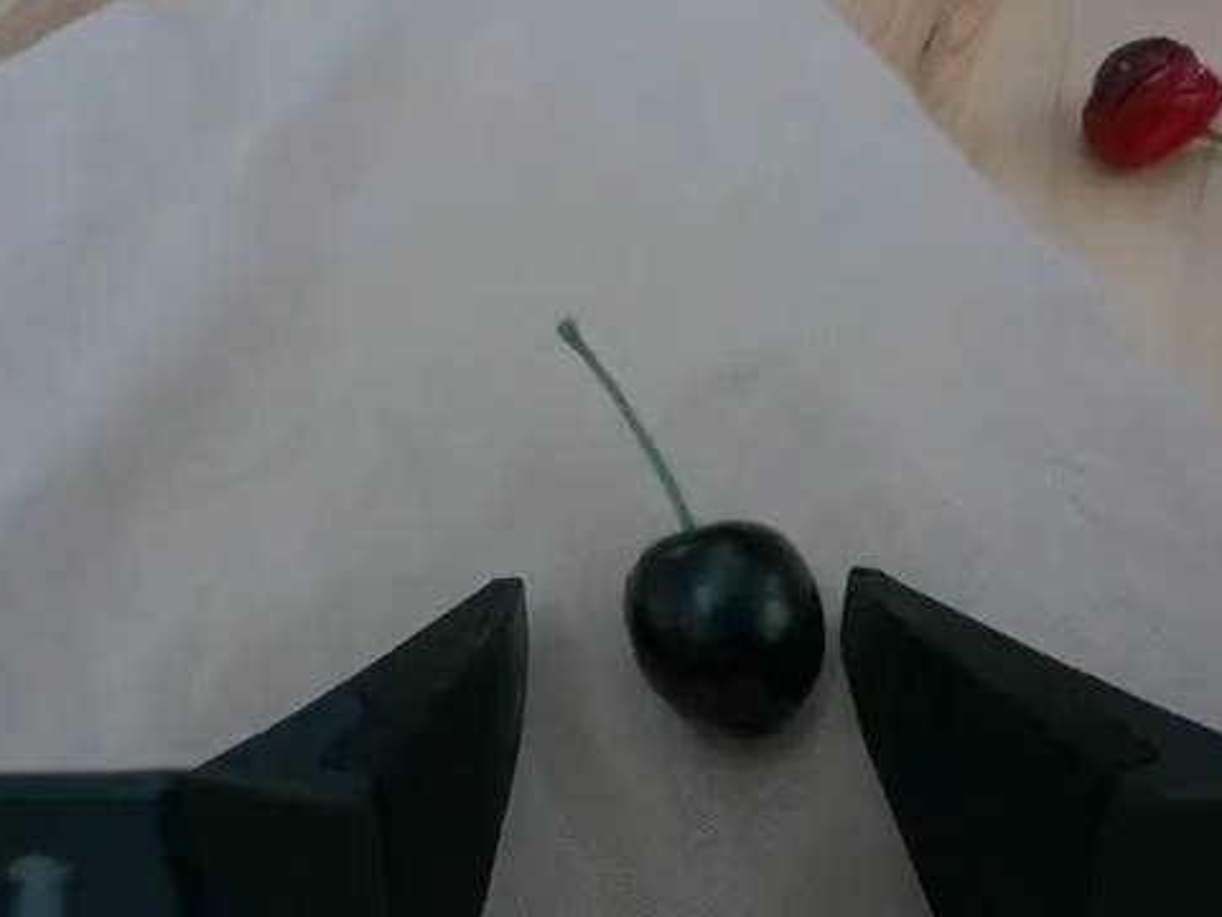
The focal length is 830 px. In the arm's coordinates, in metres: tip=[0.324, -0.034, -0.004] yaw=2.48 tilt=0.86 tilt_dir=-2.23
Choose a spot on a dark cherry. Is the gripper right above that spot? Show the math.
Dark cherry: at (724, 620)
Spot straight below the gripper: (680, 609)
Gap right in the image ~ 0.005 m
Gap up in the image ~ -0.004 m
Image right, in the arm's axes = (cos(yaw), sin(yaw)) = (cos(2.48), sin(2.48)) = (-0.789, 0.614)
Image up, in the arm's axes = (-sin(yaw), cos(yaw)) = (-0.614, -0.789)
Move = gap right * image right + gap up * image up = 0.005 * (-0.789, 0.614) + (-0.004) * (-0.614, -0.789) = (-0.001, 0.006) m
New position = tip + move = (0.324, -0.034) + (-0.001, 0.006) = (0.323, -0.028) m
Length of the move = sqrt((-0.001)**2 + 0.006**2) = 0.006 m
Lined up (within 0.02 m)? 0.006 < 0.02, so yes
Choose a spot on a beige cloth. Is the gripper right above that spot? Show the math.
Beige cloth: at (291, 383)
Spot straight below the gripper: (680, 609)
Gap right in the image ~ -0.062 m
Gap up in the image ~ 0.042 m
Image right, in the arm's axes = (cos(yaw), sin(yaw)) = (cos(2.48), sin(2.48)) = (-0.789, 0.614)
Image up, in the arm's axes = (-sin(yaw), cos(yaw)) = (-0.614, -0.789)
Move = gap right * image right + gap up * image up = -0.062 * (-0.789, 0.614) + 0.042 * (-0.614, -0.789) = (0.023, -0.071) m
New position = tip + move = (0.324, -0.034) + (0.023, -0.071) = (0.347, -0.105) m
Length of the move = sqrt(0.023**2 + (-0.071)**2) = 0.075 m
Lined up (within 0.02 m)? 0.075 >= 0.02, so no
